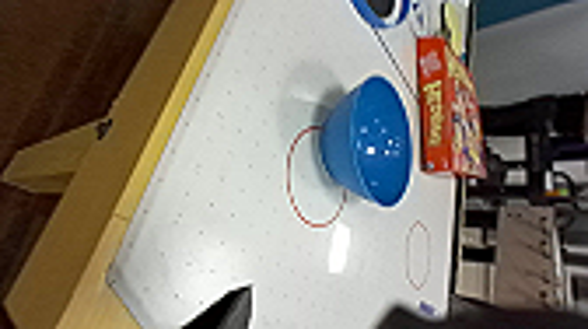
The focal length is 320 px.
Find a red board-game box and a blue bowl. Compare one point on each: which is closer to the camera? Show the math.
Red board-game box: at (449, 110), depth ≈ 62.3 cm
Blue bowl: at (365, 145), depth ≈ 45.8 cm
Compare the depths: 45.8 < 62.3
Closer: blue bowl
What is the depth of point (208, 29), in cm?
26.8
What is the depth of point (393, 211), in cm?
55.9
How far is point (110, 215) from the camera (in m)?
0.208
